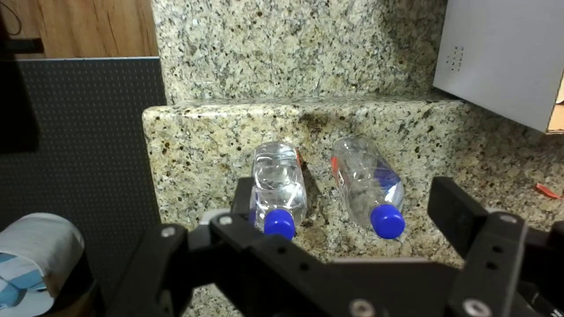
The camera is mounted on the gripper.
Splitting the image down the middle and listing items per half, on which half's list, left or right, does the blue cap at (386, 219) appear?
right

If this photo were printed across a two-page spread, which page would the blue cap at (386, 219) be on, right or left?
right

